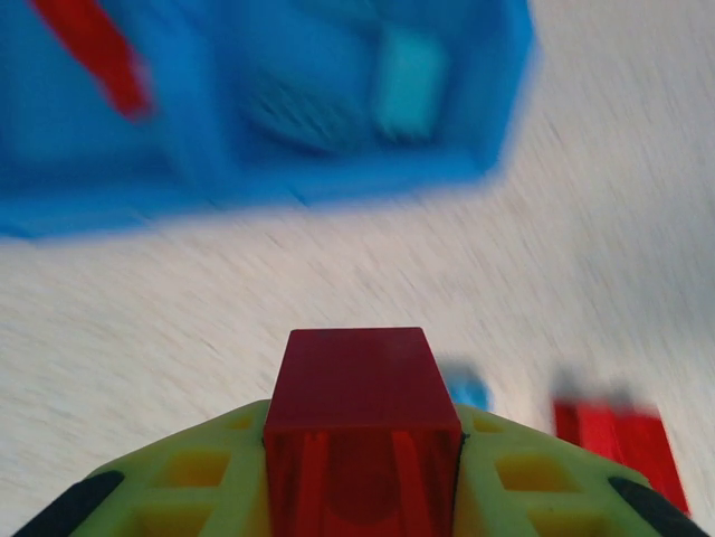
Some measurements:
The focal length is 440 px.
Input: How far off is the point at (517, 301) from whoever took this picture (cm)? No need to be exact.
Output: 28 cm
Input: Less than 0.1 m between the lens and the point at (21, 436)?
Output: no
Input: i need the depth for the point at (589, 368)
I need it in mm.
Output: 281 mm
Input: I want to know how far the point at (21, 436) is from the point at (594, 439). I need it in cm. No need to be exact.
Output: 33 cm
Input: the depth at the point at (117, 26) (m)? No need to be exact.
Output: 0.28 m
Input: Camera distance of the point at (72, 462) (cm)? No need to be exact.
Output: 25 cm
